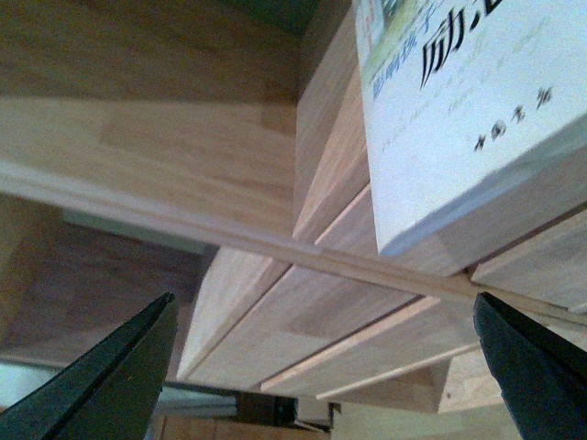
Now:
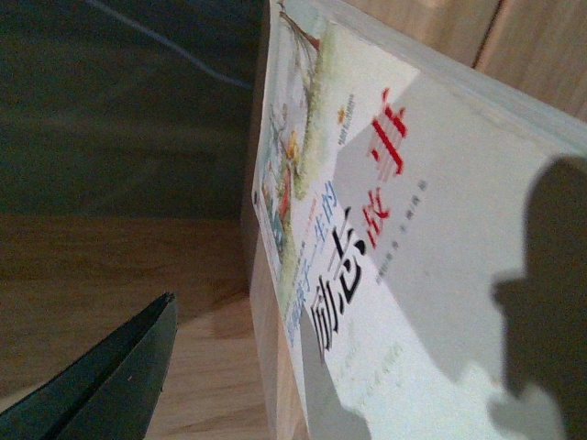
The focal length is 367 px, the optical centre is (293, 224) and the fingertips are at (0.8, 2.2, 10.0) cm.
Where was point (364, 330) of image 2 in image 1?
[500, 30]
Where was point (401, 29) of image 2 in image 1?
out of view
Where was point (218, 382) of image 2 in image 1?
[258, 157]
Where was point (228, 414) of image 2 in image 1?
[262, 183]
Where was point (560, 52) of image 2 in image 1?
out of view
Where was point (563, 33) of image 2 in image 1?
out of view
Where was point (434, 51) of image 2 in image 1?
out of view
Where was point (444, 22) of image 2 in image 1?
out of view
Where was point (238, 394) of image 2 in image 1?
[272, 172]
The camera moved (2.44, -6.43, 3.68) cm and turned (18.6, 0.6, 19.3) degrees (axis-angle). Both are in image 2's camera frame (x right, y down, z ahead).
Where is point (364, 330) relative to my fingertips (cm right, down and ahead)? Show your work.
Match in image 1: (500, 30)
Lens distortion: small
Without the rotation = (500, 30) rotated by (-18.6, -0.6, -19.3) degrees = (422, 116)
Shift in y = 116 - 330 = -214 px
Pixels from centre = 116 - 224 = -108 px
Depth = (focal length * move down - pixels from centre * move ahead) / shift = (367 * (-6.43) - (-108) * 3.68) / (-214) = (-2359.81 - (-397.44)) / (-214) = -1962.37 / (-214) = 9.2 cm
Right of the camera = (x - centre x) * depth / focal length = (364 - 293) * 9.2 / 367 = 1.8 cm
Down from the camera = (y - centre y) * depth / focal length = (330 - 224) * 9.2 / 367 = 2.7 cm
From the fingertips = (right, down, depth) - fingertips = (1.8, 2.7, 9.2) - (0.8, 2.2, 10.0) = (1.0, 0.5, -0.8) cm
Between the fingers? yes
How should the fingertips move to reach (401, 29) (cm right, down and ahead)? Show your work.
Match in image 1: out of view, so can't triangulate
Depth by eye: about 9.7 cm
Right of the camera = (x - centre x) * depth / focal length = (401 - 293) * 9.7 / 367 = 2.9 cm
Down from the camera = (y - centre y) * depth / focal length = (29 - 224) * 9.7 / 367 = -5.2 cm
From the fingertips = (right, down, depth) - fingertips = (2.9, -5.2, 9.7) - (0.8, 2.2, 10.0) = (2.1, -7.4, -0.3) cm
Between the fingers? no
